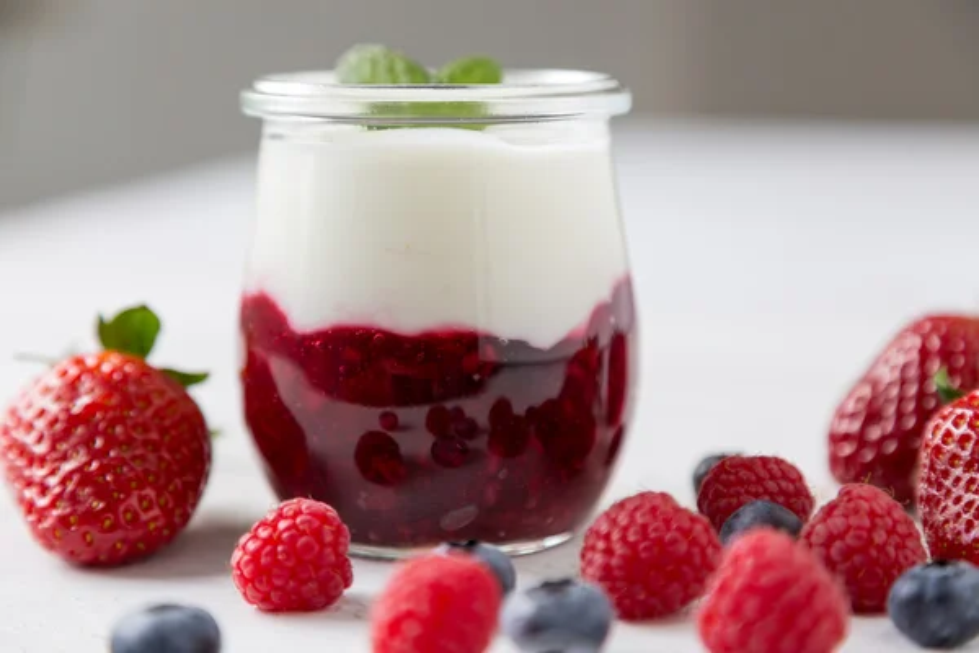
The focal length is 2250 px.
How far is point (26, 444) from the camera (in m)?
0.391
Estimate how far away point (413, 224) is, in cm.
38.0
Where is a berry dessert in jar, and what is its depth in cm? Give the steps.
Pixel: (436, 301)
Edges: (411, 61), (456, 536)
Apparent span = sqrt((456 - 411)^2 + (536 - 61)^2) = 477 px
Actual span ≈ 8.1 cm
Depth = focal length * actual span / apparent span = 2250 * 8.1 / 477 = 38.2 cm
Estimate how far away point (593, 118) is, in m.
0.395
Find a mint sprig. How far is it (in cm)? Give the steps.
Pixel: (415, 72)
Edges: (336, 64), (500, 82)
Apparent span = sqrt((500 - 336)^2 + (82 - 64)^2) = 165 px
Actual span ≈ 2.9 cm
Depth = focal length * actual span / apparent span = 2250 * 2.9 / 165 = 39.5 cm
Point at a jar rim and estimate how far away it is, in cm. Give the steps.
Pixel: (460, 98)
Edges: (242, 98), (630, 95)
Apparent span = sqrt((630 - 242)^2 + (98 - 95)^2) = 388 px
Actual span ≈ 6.6 cm
Depth = focal length * actual span / apparent span = 2250 * 6.6 / 388 = 38.3 cm
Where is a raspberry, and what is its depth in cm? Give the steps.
Pixel: (650, 555)
Edges: (581, 559), (720, 552)
Apparent span = sqrt((720 - 581)^2 + (559 - 552)^2) = 139 px
Actual span ≈ 2.2 cm
Depth = focal length * actual span / apparent span = 2250 * 2.2 / 139 = 35.6 cm
